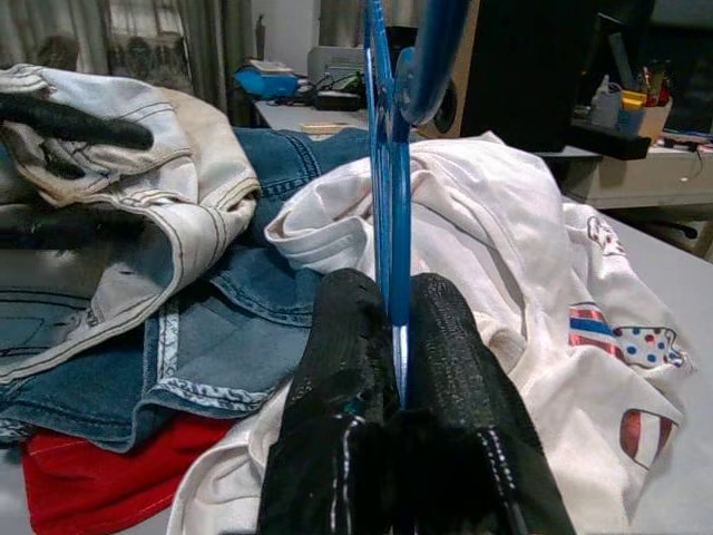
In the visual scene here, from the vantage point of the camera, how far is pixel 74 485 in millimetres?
196

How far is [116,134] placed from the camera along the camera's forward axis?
10.23 inches

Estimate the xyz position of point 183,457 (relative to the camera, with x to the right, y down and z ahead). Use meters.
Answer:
(-0.078, 0.088, 0.204)

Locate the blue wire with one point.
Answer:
(379, 167)

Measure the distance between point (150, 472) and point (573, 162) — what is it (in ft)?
3.307

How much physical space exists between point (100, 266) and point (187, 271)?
0.341ft

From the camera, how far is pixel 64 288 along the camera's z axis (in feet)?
0.924

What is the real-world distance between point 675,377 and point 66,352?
13.71 inches

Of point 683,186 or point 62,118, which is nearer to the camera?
point 62,118

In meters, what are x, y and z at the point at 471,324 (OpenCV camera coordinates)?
(0.019, 0.010, 0.074)

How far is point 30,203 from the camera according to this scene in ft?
0.818

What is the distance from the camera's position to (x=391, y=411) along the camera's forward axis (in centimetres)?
6.1

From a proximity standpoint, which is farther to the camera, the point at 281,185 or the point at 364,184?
the point at 281,185

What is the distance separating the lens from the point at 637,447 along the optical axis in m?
0.238

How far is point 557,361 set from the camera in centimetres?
24.2

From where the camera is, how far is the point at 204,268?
0.233 meters

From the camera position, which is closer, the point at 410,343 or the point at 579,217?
the point at 410,343

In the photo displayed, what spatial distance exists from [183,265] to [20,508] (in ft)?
0.441
